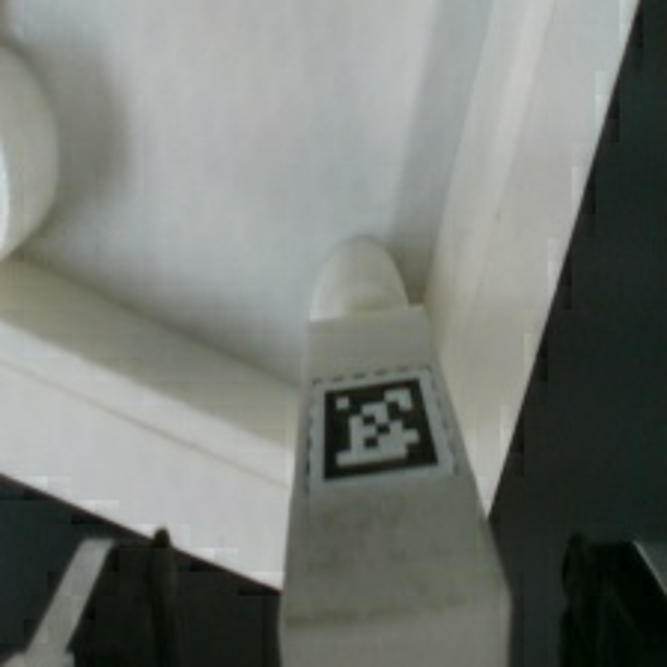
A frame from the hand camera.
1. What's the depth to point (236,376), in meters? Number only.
0.151
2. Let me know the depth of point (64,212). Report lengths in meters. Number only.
0.146
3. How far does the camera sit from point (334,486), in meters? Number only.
0.079
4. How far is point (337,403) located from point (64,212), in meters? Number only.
0.103
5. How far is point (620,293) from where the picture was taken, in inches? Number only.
6.4
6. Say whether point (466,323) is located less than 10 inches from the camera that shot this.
yes
